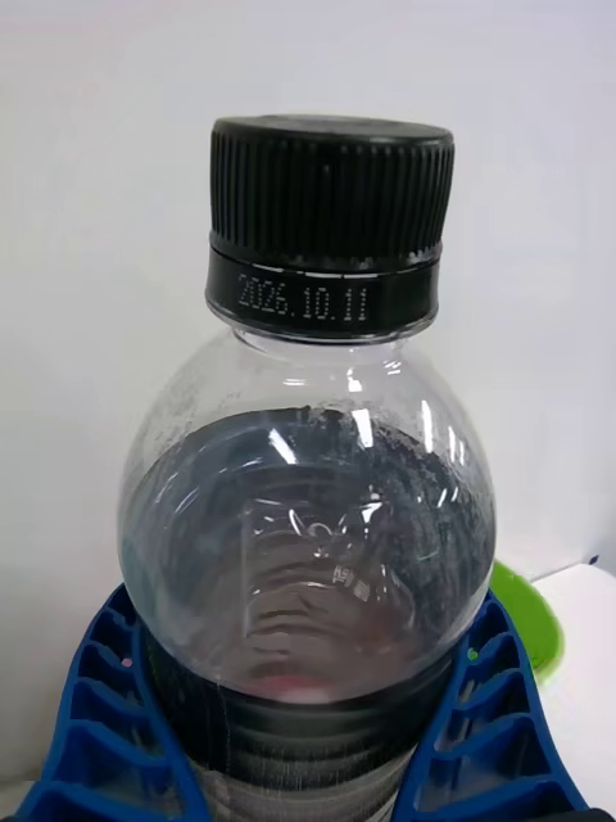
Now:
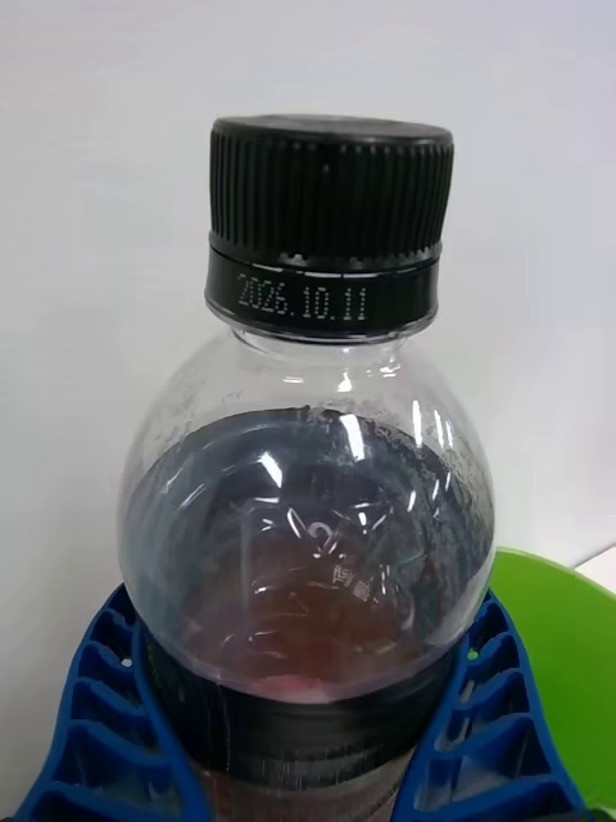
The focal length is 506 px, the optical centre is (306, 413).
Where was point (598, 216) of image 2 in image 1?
[513, 289]
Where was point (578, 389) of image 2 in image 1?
[503, 423]
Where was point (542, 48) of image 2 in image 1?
[464, 173]
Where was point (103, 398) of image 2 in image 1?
[147, 379]
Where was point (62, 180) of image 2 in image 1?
[146, 233]
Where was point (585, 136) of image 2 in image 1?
[499, 232]
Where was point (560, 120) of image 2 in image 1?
[480, 220]
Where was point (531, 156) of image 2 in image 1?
[459, 242]
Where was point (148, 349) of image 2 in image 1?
[182, 348]
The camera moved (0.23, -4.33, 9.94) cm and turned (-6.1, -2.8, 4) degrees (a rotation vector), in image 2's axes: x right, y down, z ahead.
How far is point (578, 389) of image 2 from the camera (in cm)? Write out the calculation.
In image 1: (503, 423)
Lens distortion: small
Corrected for the turn = (503, 423) rotated by (6.1, 2.8, -4) degrees = (531, 354)
Parallax in x = 531 − 578 = -47 px
Pixels from centre = 531 − 306 = 225 px
Depth = (focal length × move right − pixels from centre × move ahead) / parallax = (506 × 0.23 − 225 × 9.94) / (-47) = (116.38 − 2236.5) / (-47) = -2120.12 / (-47) = 45.1 cm
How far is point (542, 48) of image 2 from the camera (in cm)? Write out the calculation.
In image 1: (464, 173)
Lens distortion: small
Corrected for the turn = (464, 173) rotated by (6.1, 2.8, -4) degrees = (482, 86)
Parallax in x = 482 − 542 = -60 px
Pixels from centre = 482 − 306 = 176 px
Depth = (focal length × move right − pixels from centre × move ahead) / parallax = (506 × 0.23 − 176 × 9.94) / (-60) = (116.38 − 1749.44) / (-60) = -1633.06 / (-60) = 27.2 cm
